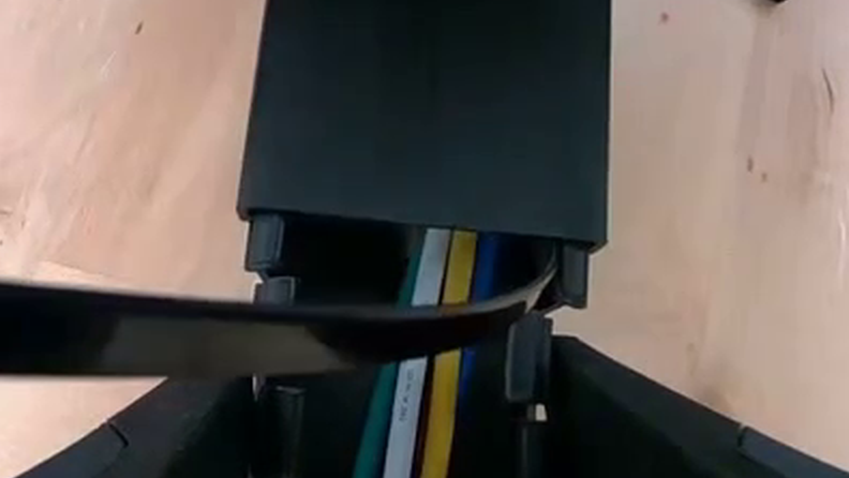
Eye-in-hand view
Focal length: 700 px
How far the fingers are from the black ziptie strap located at <41, 318>, in centimeters? Number only. Answer: 7.3
